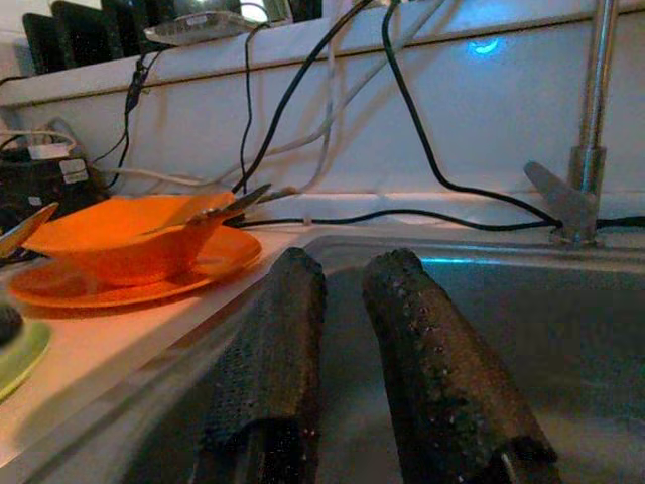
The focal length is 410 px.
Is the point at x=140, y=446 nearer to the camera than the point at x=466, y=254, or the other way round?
The point at x=140, y=446 is closest.
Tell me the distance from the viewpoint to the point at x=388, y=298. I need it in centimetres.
That's 8.3 centimeters.
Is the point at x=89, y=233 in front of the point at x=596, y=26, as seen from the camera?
no
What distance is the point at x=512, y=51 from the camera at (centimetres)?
About 37.1 centimeters.
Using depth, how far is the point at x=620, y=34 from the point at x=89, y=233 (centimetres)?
Close to 52.9 centimeters.
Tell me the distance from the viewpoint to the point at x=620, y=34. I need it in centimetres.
It's about 33.9 centimeters away.
